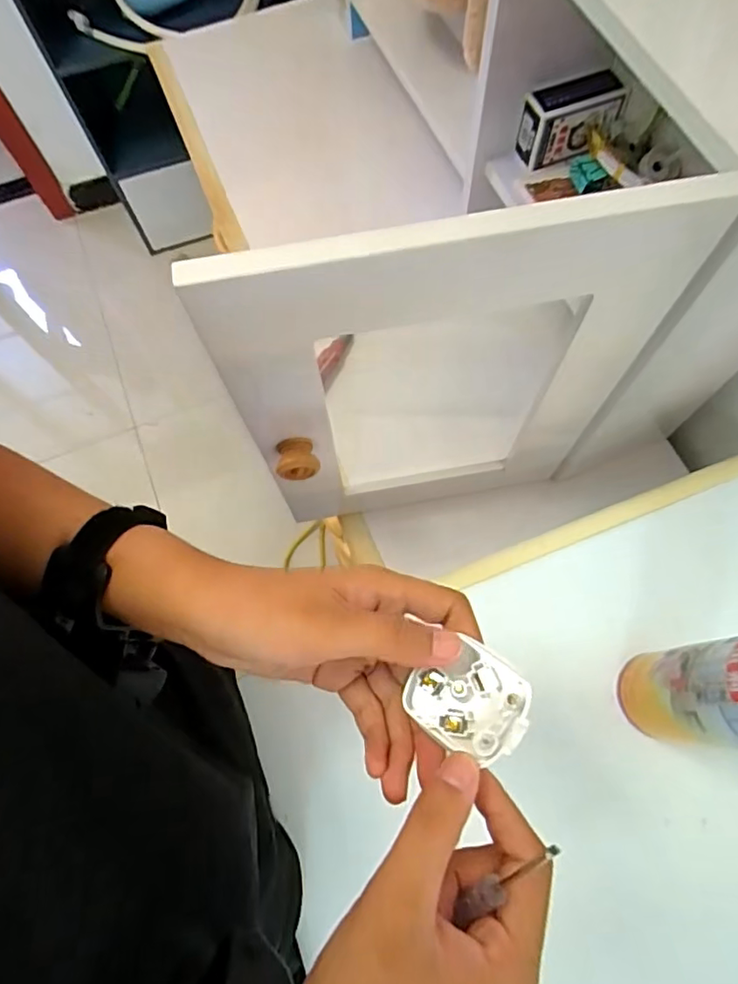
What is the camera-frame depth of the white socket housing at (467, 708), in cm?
24.9
